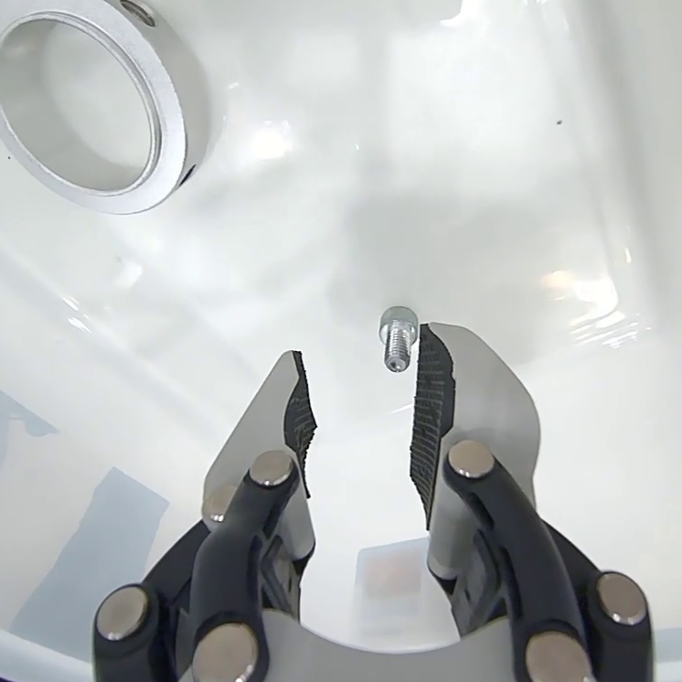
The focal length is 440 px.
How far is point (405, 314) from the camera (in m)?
0.142
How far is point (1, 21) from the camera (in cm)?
8.3
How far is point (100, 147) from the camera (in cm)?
11.5
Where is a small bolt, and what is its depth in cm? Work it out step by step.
Location: (398, 342)
Endpoints: (399, 306), (399, 372)
Apparent size = 372 − 306 = 66 px
Actual size ≈ 2.1 cm
Distance from the camera = focal length × actual size ÷ apparent size = 440 × 2.1 ÷ 66 = 14.0 cm
